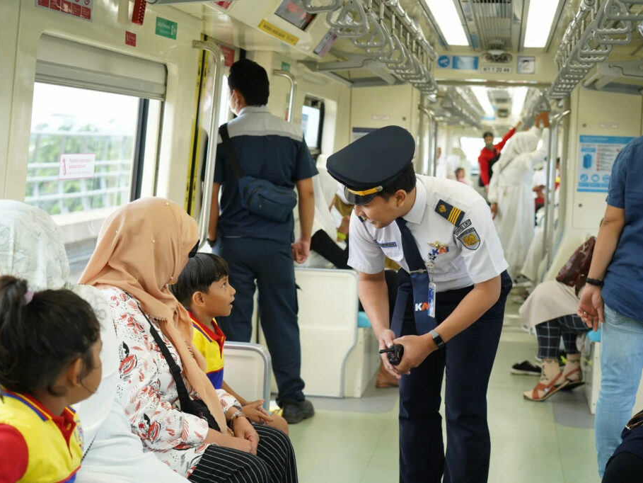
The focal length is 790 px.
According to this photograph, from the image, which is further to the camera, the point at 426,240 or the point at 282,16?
the point at 282,16

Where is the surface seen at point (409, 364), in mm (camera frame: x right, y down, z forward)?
(291, 404, 2596)

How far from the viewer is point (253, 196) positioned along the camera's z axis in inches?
164

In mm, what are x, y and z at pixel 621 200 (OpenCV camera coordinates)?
(1206, -166, 3155)

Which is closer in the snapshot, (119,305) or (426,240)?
(119,305)

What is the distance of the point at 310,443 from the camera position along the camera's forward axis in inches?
162

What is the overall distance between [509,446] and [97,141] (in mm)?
2605

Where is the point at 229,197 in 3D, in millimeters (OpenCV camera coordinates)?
(-499, -240, 4299)

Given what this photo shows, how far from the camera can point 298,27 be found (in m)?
4.62

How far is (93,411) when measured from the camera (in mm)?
1866

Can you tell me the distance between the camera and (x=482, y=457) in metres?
2.77

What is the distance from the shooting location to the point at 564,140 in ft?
23.5

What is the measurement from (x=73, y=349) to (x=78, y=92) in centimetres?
204

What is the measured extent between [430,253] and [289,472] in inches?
33.7

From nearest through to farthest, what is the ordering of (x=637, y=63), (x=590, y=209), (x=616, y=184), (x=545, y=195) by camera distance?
1. (x=616, y=184)
2. (x=637, y=63)
3. (x=590, y=209)
4. (x=545, y=195)

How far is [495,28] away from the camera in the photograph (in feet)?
19.3

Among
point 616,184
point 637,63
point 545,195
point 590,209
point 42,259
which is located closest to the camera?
point 42,259

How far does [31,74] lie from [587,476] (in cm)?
301

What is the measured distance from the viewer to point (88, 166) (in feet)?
11.6

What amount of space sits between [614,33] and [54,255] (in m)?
2.88

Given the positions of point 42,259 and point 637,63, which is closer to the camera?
point 42,259

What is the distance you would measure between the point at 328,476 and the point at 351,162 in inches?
72.4

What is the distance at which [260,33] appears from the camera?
4.26 meters
